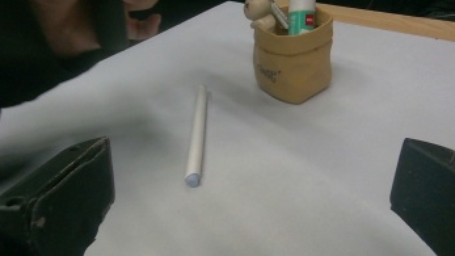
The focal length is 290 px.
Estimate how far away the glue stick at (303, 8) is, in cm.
26.7
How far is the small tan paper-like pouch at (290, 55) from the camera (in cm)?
28.6
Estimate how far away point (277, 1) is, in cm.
57.7
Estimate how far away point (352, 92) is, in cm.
29.4
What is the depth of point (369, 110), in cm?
26.9
